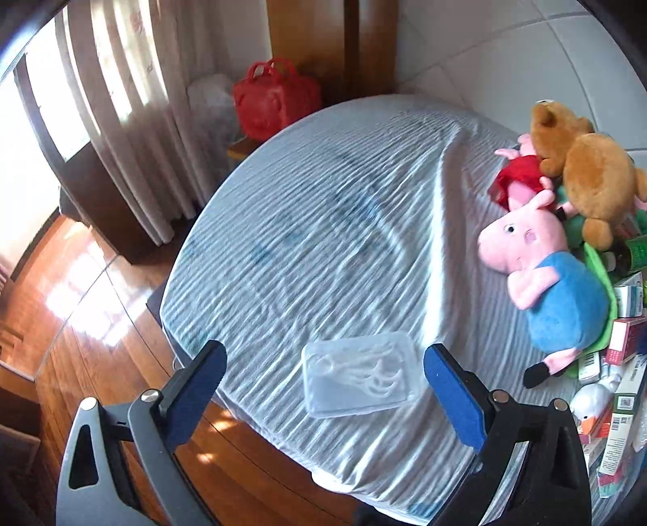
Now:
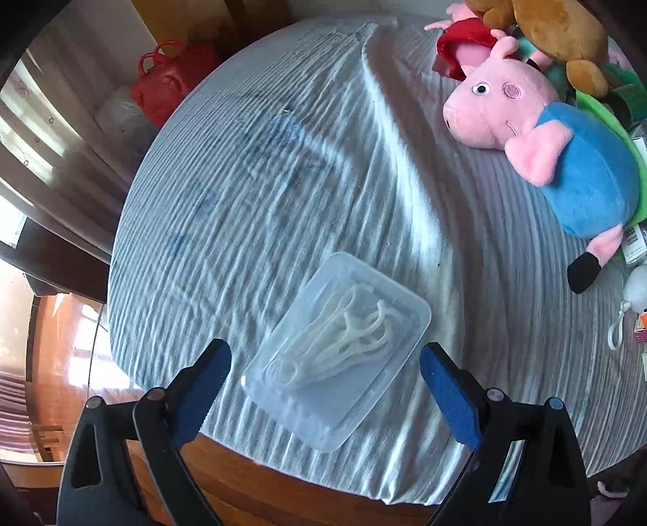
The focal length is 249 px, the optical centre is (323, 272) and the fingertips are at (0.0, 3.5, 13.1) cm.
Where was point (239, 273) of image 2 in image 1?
[308, 297]
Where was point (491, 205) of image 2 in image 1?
[485, 312]
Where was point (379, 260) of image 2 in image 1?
[401, 324]
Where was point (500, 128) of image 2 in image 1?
[513, 261]
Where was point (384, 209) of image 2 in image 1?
[416, 293]
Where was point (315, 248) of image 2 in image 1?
[364, 302]
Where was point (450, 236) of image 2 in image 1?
[449, 324]
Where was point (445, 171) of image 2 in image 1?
[464, 279]
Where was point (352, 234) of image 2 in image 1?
[391, 301]
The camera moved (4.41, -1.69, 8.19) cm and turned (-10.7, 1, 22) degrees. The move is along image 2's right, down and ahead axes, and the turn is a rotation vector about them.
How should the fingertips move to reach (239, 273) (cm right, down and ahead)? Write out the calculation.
In image 1: (308, 297)
Lens distortion: small
Without the rotation = (308, 297) rotated by (10.7, -1, -22) degrees = (305, 256)
Disparity in x = 305 - 239 = 66 px
Pixels from centre = 305 - 323 = -18 px
Depth = (focal length * move right - pixels from centre * move ahead) / disparity = (249 * 4.41 - (-18) * 8.19) / 66 = (1098.09 - (-147.42)) / 66 = 1245.51 / 66 = 18.9 cm
Right of the camera ~ -6.6 cm
Down from the camera ~ 0.1 cm
Offset = (right, down, depth) - fingertips = (-6.6, 0.1, 18.9) - (0.0, 3.5, 13.1) = (-6.6, -3.4, 5.8) cm
Is that point where the fingertips would close? no
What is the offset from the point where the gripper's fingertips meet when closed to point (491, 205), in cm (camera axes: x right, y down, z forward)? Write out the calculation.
In image 1: (485, 312)
Lens distortion: too large to triangulate
Estimated depth ~ 16.6 cm
Right of the camera ~ 13.9 cm
Down from the camera ~ -5.6 cm
Offset = (right, down, depth) - fingertips = (13.9, -5.6, 16.6) - (0.0, 3.5, 13.1) = (13.9, -9.1, 3.5) cm
Is that point where the fingertips would close? no
